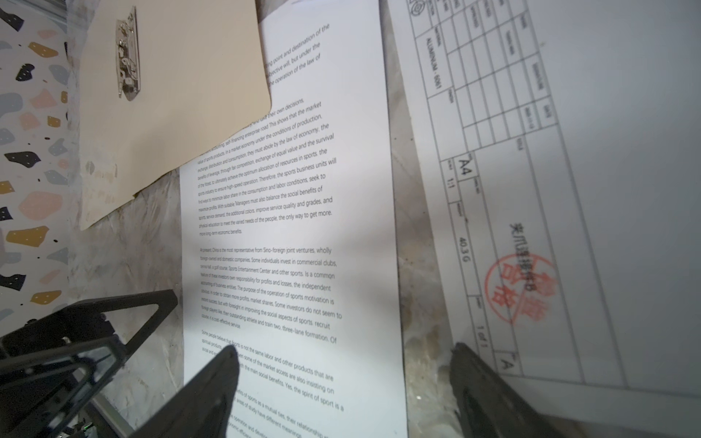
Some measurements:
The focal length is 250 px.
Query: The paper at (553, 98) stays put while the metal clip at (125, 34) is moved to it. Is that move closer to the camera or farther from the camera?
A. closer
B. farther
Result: A
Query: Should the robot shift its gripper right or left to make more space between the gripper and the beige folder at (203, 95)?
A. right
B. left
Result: A
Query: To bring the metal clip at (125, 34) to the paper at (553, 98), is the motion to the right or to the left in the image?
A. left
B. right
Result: B
